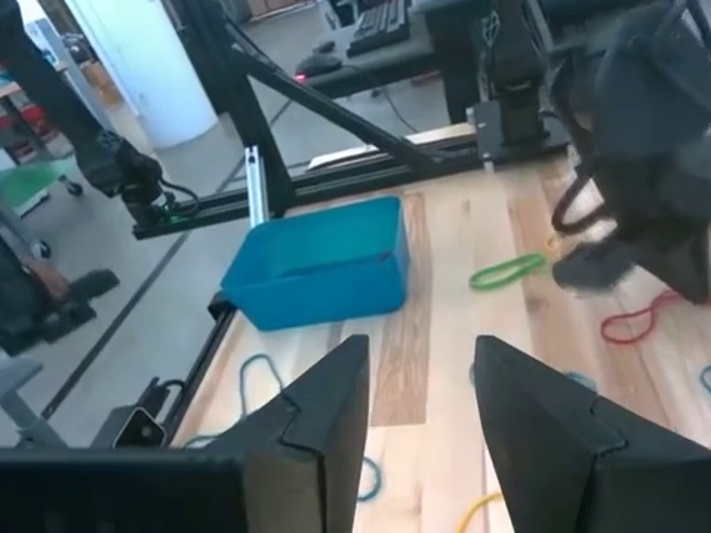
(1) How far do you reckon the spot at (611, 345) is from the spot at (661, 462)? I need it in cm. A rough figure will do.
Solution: 37 cm
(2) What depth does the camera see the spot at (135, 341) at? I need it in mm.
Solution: 2127 mm
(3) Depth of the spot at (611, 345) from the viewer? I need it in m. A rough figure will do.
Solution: 0.37 m
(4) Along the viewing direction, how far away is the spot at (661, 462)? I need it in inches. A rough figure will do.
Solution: 2 in
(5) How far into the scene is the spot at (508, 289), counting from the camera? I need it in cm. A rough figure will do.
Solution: 46 cm
